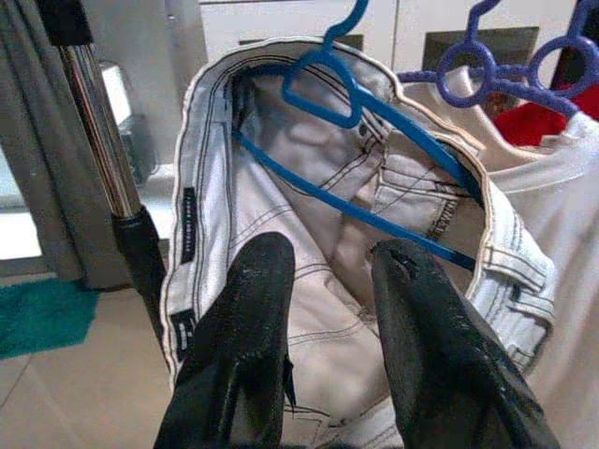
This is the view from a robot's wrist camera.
Which is closest to the camera between pixel (256, 164) and pixel (252, 304)?
=> pixel (252, 304)
Estimate the distance that separates pixel (416, 428) and pixel (446, 232). I need it in inches. Leave out the unit.
=> 6.6
what depth is pixel (420, 95) at
I need it in inches. Leave out the unit.
=> 10.1
